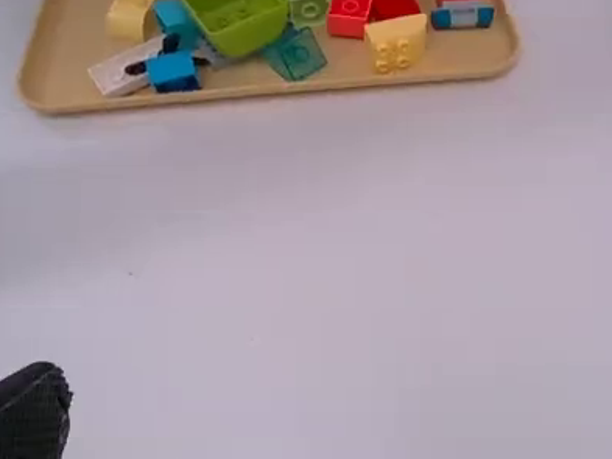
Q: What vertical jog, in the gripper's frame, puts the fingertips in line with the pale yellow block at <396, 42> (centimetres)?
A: down by 3.7 cm
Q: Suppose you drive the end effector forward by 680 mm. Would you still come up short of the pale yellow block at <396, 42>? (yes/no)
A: no
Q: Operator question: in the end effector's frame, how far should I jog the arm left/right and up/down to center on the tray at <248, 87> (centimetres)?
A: left by 8.2 cm, down by 6.6 cm
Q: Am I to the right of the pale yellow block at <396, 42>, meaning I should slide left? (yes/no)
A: no
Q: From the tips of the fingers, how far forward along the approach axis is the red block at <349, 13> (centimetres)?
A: 40.5 cm
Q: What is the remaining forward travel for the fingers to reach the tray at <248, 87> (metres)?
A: 0.353 m
